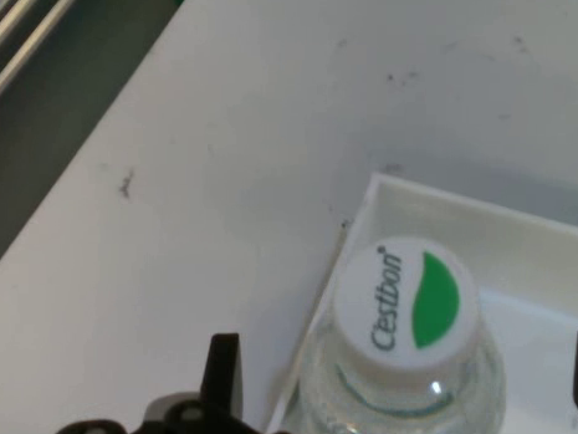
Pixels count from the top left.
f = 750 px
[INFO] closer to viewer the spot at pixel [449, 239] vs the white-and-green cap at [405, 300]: the white-and-green cap at [405, 300]
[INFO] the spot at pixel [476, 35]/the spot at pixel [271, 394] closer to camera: the spot at pixel [271, 394]
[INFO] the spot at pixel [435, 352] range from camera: 15.9 centimetres
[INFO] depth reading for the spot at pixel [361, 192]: 39.8 centimetres
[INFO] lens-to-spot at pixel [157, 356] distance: 37.2 centimetres
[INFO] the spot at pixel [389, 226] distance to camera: 34.3 centimetres
